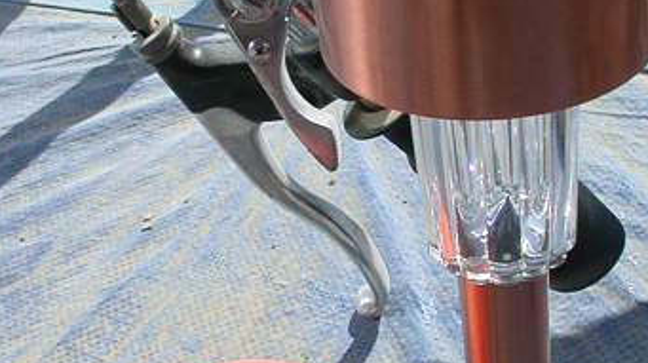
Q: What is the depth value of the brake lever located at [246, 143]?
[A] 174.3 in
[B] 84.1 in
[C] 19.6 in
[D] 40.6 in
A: C
